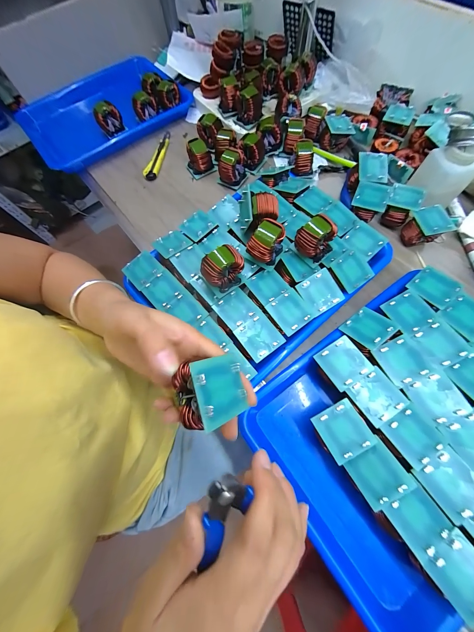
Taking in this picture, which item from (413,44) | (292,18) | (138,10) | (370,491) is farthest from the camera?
(138,10)

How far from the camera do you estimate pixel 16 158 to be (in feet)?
4.117

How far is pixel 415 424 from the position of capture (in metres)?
0.229

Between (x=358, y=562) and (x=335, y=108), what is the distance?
0.703 m

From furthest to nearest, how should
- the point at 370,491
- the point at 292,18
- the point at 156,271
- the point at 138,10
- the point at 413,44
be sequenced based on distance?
the point at 138,10
the point at 292,18
the point at 413,44
the point at 156,271
the point at 370,491

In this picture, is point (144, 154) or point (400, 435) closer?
point (400, 435)

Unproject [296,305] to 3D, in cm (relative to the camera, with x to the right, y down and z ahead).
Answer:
(7.4, -1.3, 28.1)

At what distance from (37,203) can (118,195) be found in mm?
1213

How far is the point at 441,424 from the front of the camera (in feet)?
0.748

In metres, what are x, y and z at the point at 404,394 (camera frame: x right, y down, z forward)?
(0.177, 0.083, 0.238)

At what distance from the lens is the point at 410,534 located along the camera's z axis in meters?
0.199

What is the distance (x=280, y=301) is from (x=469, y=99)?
0.506 meters

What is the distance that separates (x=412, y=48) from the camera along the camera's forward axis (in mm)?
412

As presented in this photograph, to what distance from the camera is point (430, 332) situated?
25.9cm

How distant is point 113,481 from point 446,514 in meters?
0.325

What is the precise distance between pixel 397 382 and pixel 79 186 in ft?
5.590

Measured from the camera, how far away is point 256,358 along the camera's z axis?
10.15 inches

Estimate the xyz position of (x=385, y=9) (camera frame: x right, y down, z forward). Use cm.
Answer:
(26.7, -54.9, 40.3)

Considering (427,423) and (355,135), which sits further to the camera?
(355,135)

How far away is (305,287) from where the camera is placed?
0.286 m

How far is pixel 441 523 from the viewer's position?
0.654 feet

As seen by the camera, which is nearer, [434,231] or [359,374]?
[359,374]

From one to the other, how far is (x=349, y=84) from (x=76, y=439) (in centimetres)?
69.8
